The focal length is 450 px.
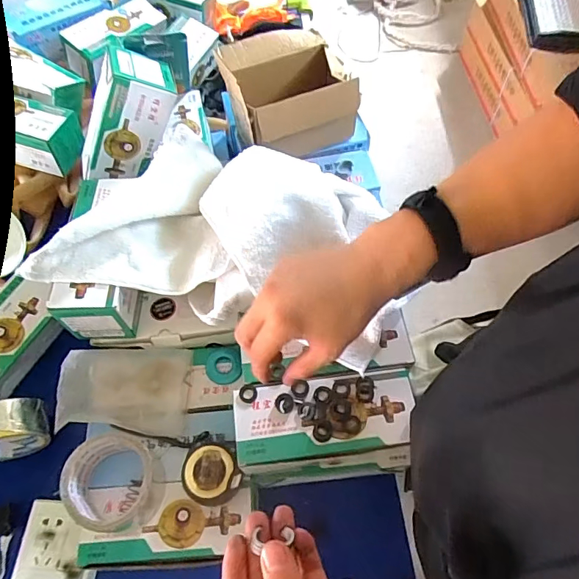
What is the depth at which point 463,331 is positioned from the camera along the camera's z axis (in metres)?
0.578

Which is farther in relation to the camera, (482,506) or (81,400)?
(81,400)

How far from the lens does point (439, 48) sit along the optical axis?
2.303 metres

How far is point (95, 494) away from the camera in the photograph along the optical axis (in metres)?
0.495

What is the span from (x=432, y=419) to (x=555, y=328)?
14.1 cm

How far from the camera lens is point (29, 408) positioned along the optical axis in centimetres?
55.4

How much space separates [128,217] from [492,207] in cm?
37.0

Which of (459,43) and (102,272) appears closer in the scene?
(102,272)

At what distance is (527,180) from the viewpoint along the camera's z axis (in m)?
0.331

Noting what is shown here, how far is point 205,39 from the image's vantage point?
2.644 feet

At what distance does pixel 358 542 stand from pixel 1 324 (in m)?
0.524

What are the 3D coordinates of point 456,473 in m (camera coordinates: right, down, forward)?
(0.122, 0.135, 0.332)

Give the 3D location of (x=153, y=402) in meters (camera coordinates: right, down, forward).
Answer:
(-0.160, 0.132, 0.533)

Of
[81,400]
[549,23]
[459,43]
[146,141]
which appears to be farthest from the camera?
[459,43]

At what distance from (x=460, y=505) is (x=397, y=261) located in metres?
0.183

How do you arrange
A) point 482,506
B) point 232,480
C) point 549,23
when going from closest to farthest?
point 482,506 < point 232,480 < point 549,23

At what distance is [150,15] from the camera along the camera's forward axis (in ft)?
2.768

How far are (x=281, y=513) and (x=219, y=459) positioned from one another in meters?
0.178

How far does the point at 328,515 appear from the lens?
54.6 centimetres

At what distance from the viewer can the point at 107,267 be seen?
490 mm

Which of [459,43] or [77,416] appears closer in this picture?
[77,416]

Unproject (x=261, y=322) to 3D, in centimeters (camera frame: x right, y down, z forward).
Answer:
(-2.2, 2.6, 35.6)

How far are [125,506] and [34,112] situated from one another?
0.592 m
